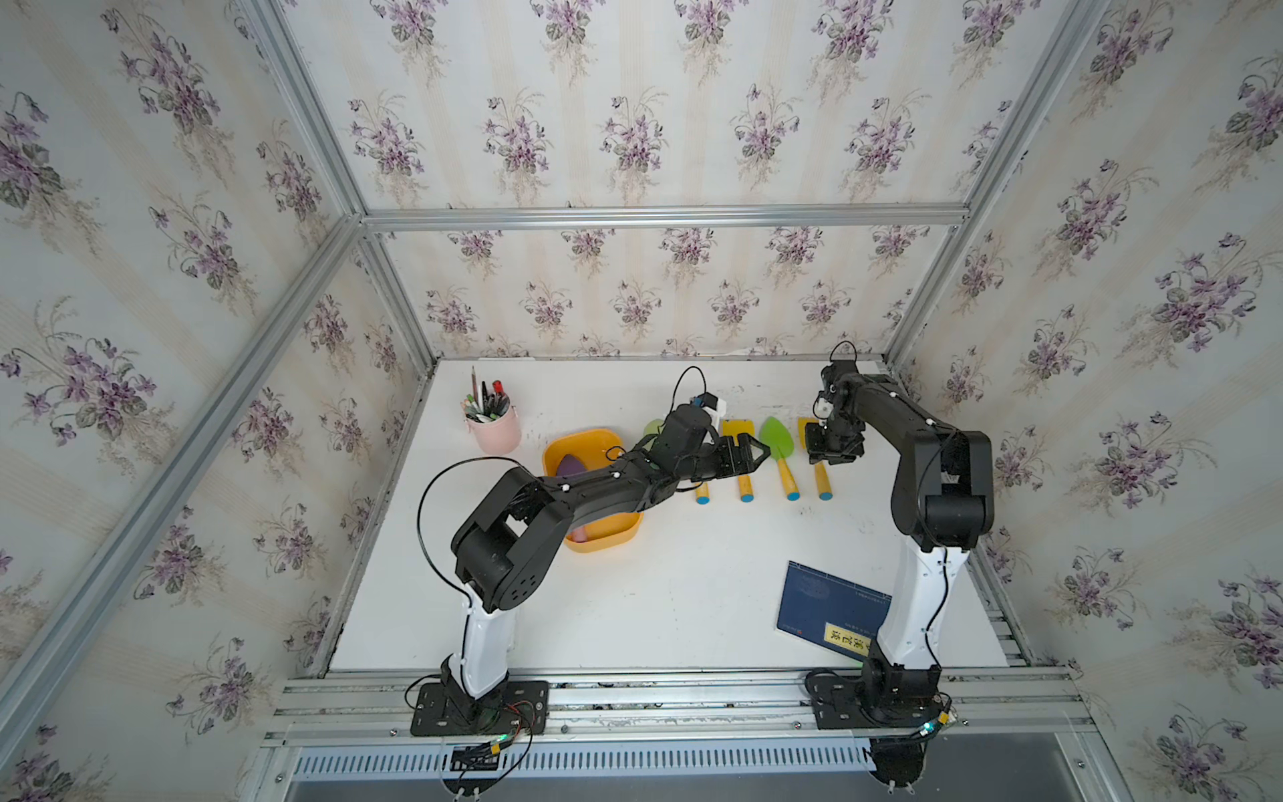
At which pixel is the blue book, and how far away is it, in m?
(844, 615), 0.836 m
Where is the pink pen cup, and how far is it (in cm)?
(490, 416), 95.8 cm
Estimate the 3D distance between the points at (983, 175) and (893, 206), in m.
0.155
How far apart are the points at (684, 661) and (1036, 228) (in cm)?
94.4
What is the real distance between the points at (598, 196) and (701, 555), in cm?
72.4
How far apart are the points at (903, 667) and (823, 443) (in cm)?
38.7
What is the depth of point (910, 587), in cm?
61.1
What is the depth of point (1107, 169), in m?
0.732
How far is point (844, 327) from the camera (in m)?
1.228
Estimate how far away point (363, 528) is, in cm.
98.7
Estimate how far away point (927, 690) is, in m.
0.653
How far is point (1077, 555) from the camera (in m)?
0.782
